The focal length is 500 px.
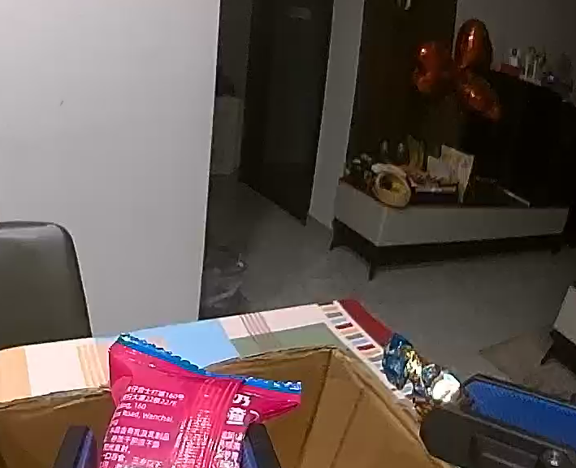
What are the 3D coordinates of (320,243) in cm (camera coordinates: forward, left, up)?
(277.1, -18.0, -4.9)

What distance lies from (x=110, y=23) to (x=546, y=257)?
3.279 meters

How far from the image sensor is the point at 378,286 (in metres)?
2.397

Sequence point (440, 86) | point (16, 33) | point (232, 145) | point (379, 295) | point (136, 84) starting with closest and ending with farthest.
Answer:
point (16, 33)
point (136, 84)
point (379, 295)
point (440, 86)
point (232, 145)

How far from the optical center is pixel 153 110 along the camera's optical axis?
1226 millimetres

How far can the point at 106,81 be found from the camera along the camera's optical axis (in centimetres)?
113.3

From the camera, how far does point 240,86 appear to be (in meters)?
3.472

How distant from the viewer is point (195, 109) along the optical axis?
1.285 meters

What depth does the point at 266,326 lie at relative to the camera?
61.1 cm

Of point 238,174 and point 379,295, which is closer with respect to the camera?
point 379,295

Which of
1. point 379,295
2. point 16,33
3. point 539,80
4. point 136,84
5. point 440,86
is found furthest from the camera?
point 539,80

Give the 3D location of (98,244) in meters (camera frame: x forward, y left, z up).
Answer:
(1.288, 0.510, -0.023)

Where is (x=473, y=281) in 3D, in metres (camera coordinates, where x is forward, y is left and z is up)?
(2.671, -1.051, -0.228)

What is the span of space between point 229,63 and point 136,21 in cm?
239.7

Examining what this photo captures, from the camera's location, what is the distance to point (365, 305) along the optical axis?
7.260ft

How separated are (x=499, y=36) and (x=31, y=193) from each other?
112.71 inches

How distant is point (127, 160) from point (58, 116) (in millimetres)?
219

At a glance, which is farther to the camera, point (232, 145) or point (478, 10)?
point (232, 145)

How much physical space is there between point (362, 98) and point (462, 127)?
66.9 centimetres

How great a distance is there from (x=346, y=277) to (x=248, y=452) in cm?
236.5

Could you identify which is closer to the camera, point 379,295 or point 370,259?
point 379,295

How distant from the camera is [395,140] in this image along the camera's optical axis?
2.647 m

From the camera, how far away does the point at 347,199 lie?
2.558 m
